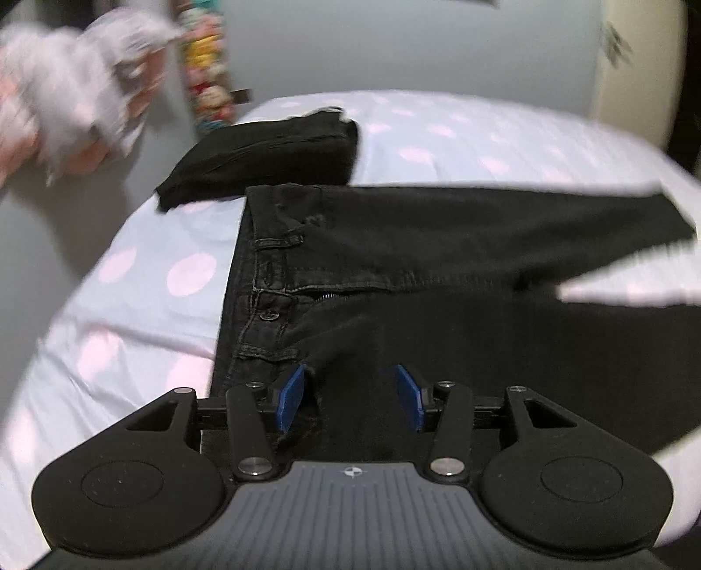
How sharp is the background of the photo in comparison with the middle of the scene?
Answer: The background is noticeably blurrier than the middle of the scene.
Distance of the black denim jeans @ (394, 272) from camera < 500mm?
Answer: Yes
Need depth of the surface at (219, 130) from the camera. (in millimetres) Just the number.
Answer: 559
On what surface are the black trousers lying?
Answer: On a bed with a polka-dot sheet
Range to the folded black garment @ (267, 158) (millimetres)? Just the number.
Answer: 442
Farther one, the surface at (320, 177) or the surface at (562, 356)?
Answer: surface at (320, 177)
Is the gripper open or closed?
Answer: Open
